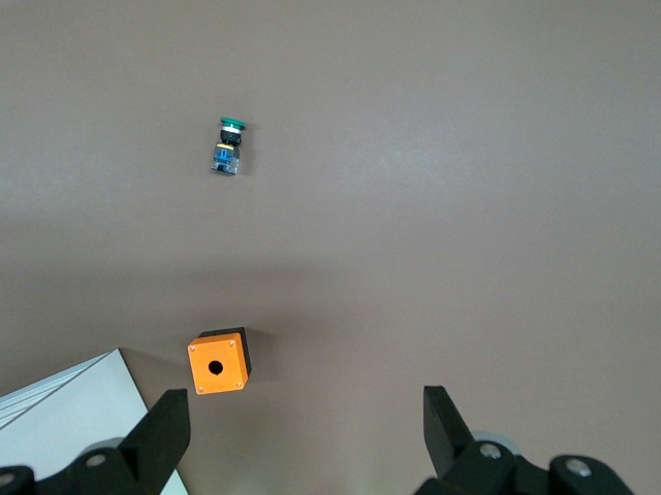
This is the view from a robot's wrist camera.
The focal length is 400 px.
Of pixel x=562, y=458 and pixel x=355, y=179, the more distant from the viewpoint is pixel x=355, y=179.
